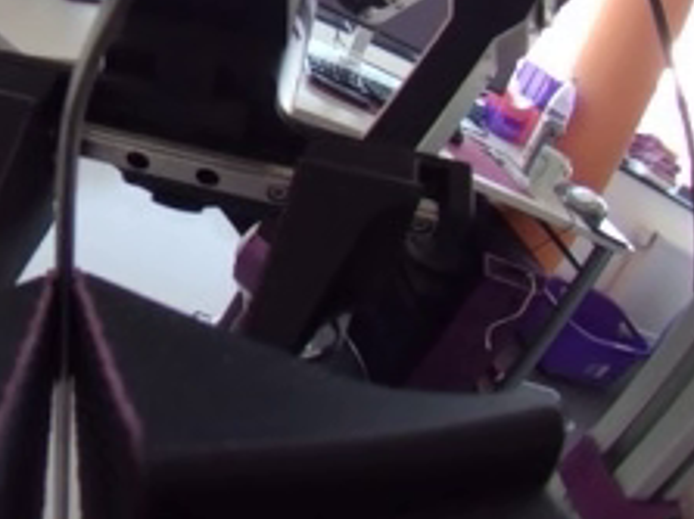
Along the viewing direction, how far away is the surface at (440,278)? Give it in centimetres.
The camera is 196.8 cm from the surface at (440,278).
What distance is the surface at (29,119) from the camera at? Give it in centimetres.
Roughly 15.8 cm from the viewpoint.
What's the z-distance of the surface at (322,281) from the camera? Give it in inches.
Estimated at 6.6 in.
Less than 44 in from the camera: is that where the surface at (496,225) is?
no
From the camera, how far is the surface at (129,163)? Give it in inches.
It's about 7.4 in away.
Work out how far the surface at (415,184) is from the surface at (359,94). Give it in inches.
Looks like 61.3 in.
